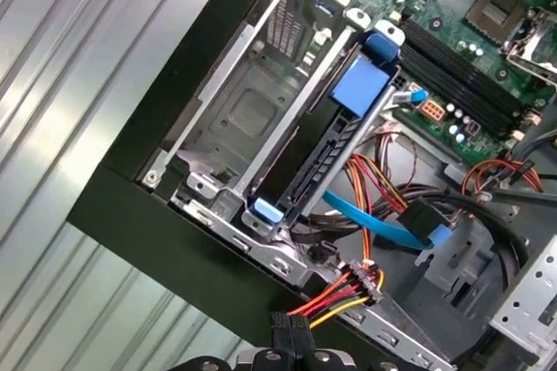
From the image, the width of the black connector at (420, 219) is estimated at 19 mm.
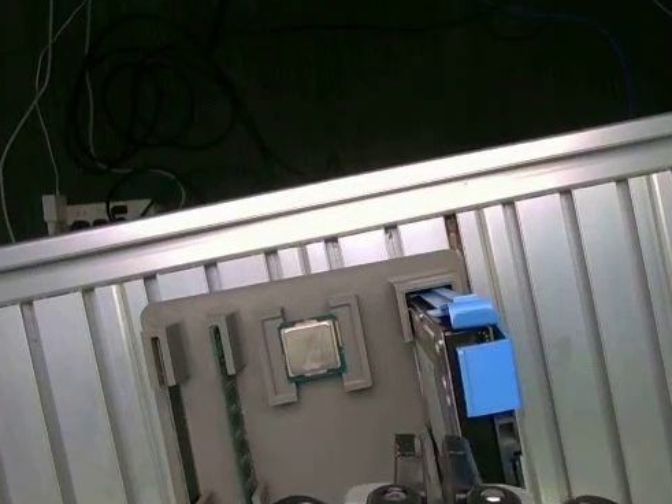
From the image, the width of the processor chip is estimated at 35 mm.
